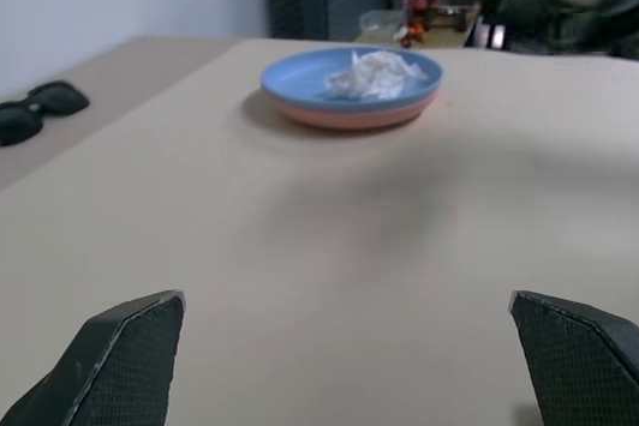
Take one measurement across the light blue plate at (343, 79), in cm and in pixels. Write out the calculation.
Real size ≈ 18.5 cm
Edge pixels: (262, 79), (441, 79)
Size in pixels = 441 - 262 = 179 px
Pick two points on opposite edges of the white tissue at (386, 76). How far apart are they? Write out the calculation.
Real size ≈ 10.4 cm
Edge pixels: (330, 76), (425, 76)
Size in pixels = 425 - 330 = 95 px
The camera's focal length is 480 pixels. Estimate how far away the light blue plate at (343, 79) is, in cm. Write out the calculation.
Distance = focal length × real size / size in pixels = 480 × 18.5 / 179 = 49.6 cm
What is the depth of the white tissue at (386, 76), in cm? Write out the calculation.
Distance = focal length × real size / size in pixels = 480 × 10.4 / 95 = 52.5 cm
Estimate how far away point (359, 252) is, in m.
0.313
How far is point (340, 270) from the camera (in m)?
0.300
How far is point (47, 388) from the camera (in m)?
0.063
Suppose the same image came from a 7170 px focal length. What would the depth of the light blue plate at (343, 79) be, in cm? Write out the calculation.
Distance = focal length × real size / size in pixels = 7170 × 18.5 / 179 = 741.0 cm
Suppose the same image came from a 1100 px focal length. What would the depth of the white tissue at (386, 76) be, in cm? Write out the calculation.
Distance = focal length × real size / size in pixels = 1100 × 10.4 / 95 = 120.4 cm
